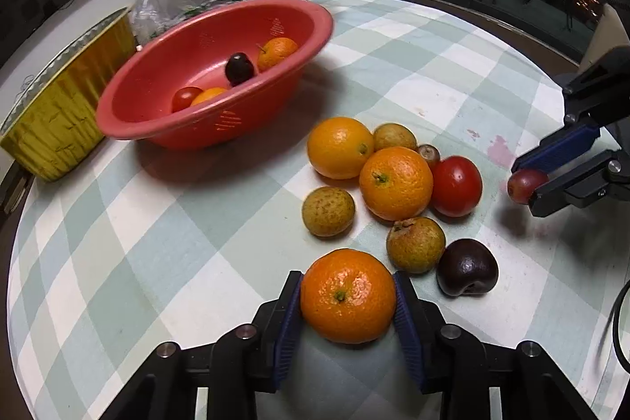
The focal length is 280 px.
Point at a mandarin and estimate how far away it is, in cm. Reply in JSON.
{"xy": [348, 296], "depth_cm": 9.5}
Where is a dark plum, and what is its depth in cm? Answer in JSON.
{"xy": [467, 268], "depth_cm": 11.2}
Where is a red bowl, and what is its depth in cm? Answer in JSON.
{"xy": [187, 134], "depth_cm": 14.2}
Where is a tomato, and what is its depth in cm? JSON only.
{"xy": [457, 186], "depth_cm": 13.0}
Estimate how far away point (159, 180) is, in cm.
16.6
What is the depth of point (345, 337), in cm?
9.6
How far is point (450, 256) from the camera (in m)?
0.118
